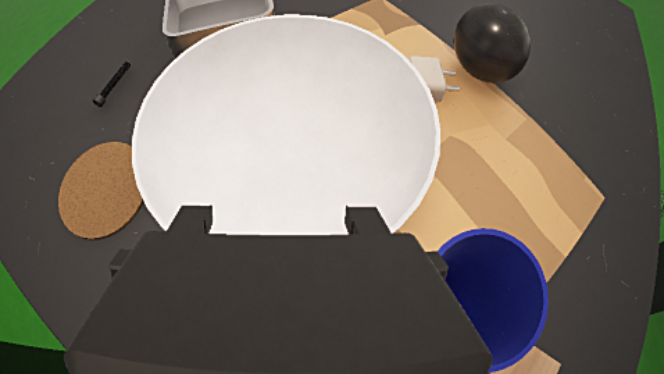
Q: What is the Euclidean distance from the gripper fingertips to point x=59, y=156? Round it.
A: 26cm
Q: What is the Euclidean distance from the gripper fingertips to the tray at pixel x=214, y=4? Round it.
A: 31cm
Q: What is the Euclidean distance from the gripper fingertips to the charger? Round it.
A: 20cm
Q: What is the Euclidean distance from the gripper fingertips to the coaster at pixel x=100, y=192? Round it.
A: 18cm
